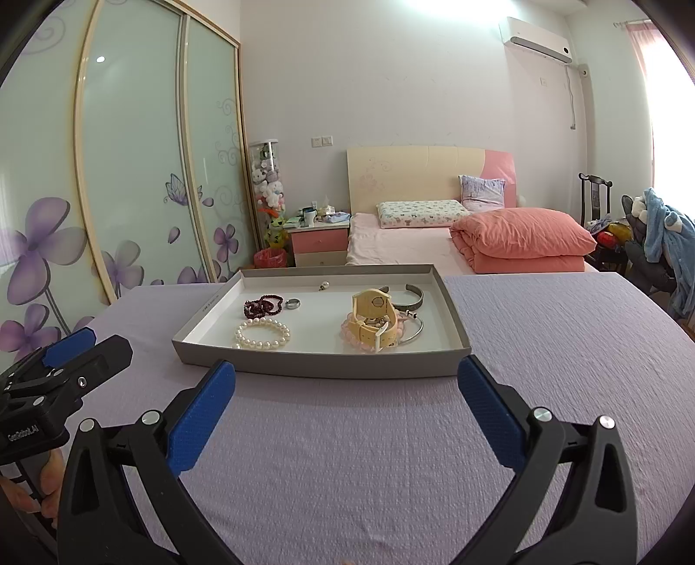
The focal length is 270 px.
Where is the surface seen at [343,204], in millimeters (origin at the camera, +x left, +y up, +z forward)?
(26, 655, 2210)

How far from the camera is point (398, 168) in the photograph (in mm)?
1994

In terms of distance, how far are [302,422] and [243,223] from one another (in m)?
2.152

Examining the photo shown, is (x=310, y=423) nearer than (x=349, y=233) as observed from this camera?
Yes

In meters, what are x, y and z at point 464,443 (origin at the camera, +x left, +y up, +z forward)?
(-0.092, -0.126, 0.169)

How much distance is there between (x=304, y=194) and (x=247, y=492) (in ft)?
7.404

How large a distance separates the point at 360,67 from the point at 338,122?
554 mm

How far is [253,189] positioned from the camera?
2.200m

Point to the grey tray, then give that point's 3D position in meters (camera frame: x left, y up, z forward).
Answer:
(304, 363), at (0.040, -0.076, 0.242)

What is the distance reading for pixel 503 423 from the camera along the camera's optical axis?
0.213 ft

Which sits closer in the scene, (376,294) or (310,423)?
(310,423)

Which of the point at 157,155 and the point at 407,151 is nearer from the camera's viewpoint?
the point at 157,155

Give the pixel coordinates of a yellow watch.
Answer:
(375, 320)

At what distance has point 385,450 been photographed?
175 millimetres

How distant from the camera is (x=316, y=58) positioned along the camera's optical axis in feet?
5.478

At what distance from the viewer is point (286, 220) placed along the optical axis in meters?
2.210

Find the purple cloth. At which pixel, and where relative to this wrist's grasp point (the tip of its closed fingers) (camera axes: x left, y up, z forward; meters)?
[543,348], offset (-0.229, -0.041, 0.116)

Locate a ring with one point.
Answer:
(292, 304)

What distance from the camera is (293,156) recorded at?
2.057m

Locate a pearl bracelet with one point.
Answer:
[262, 334]

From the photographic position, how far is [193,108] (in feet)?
4.067

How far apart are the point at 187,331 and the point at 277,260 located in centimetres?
175.1
